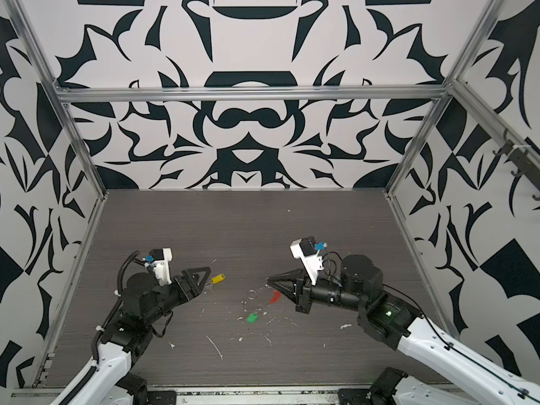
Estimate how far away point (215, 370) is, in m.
0.81
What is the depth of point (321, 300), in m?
0.62
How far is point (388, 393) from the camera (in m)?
0.64
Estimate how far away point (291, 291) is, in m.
0.67
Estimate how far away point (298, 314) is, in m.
0.91
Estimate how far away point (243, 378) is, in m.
0.80
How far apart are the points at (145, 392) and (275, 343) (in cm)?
35.7
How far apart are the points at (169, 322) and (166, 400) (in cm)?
21.1
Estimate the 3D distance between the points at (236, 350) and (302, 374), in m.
0.18
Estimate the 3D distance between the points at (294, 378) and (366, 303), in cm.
36.5
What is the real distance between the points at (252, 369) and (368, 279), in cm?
44.3
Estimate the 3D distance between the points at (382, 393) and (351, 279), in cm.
30.3
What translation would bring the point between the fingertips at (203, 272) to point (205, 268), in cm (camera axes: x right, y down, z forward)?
1.0, -1.5, -3.6
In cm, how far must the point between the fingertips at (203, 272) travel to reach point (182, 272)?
8.9
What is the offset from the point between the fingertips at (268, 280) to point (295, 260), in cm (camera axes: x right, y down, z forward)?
4.8, -5.3, -6.2
